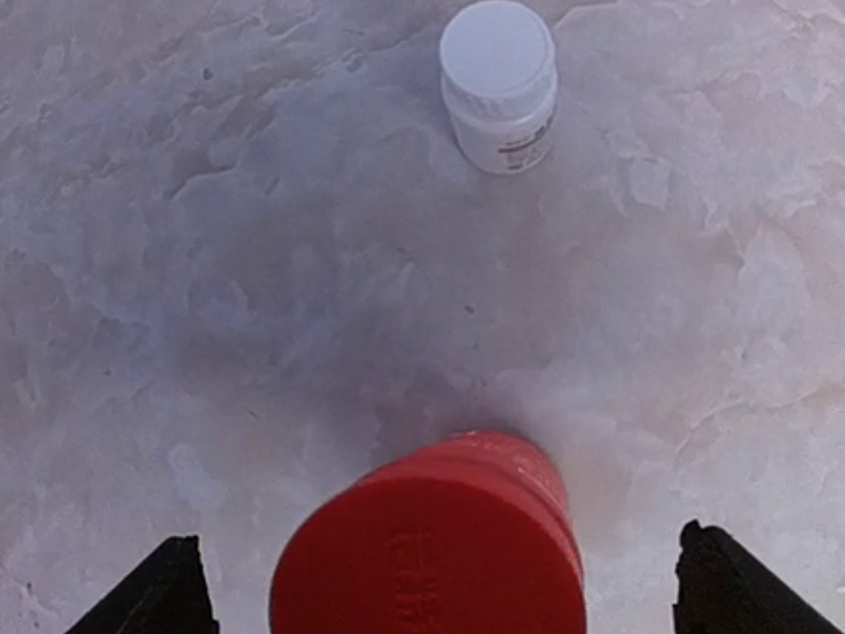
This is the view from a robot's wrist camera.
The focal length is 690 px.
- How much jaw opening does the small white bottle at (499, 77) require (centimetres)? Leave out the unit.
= 3.0
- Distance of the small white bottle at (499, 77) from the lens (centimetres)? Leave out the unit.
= 17.0
